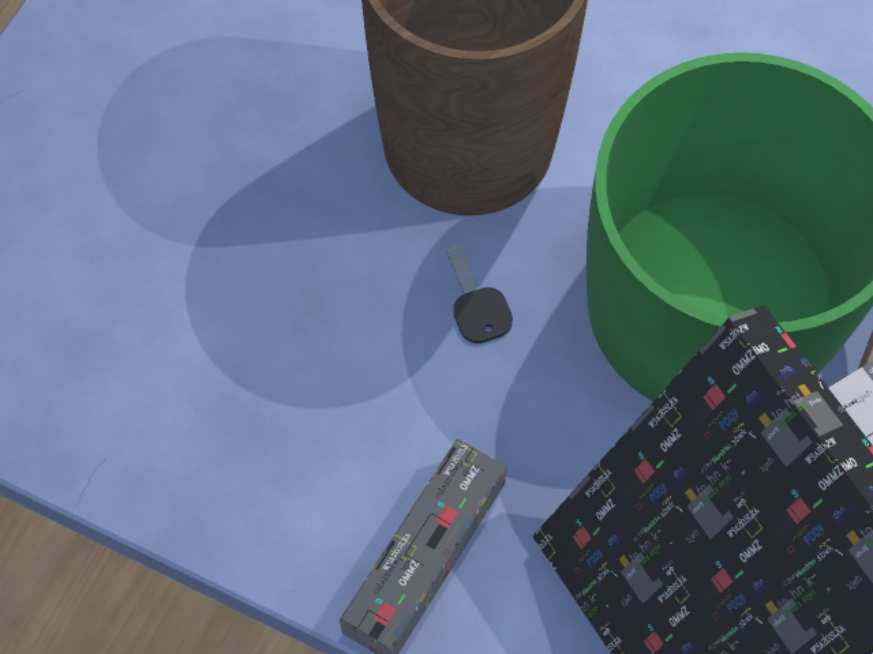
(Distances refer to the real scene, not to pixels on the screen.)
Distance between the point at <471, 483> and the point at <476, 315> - 3.8 inches
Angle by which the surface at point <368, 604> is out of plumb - 90 deg
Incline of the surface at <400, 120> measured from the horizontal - 87 deg
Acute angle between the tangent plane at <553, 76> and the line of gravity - 2 deg
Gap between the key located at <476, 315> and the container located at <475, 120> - 0.7 inches
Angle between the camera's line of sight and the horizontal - 66 deg
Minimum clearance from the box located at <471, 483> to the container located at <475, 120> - 5.0 inches
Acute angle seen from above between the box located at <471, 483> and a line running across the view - 58 deg
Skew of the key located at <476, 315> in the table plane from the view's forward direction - 21 deg
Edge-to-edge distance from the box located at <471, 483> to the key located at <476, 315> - 2.3 inches
